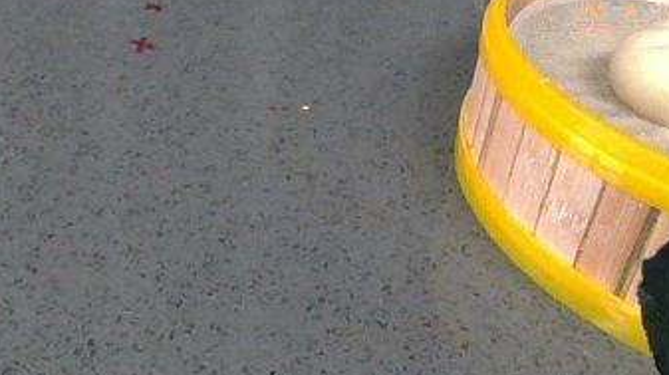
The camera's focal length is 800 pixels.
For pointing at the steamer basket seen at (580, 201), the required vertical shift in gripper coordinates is down.
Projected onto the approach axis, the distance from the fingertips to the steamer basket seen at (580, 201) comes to 122 mm.
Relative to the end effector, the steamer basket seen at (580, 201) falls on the right.
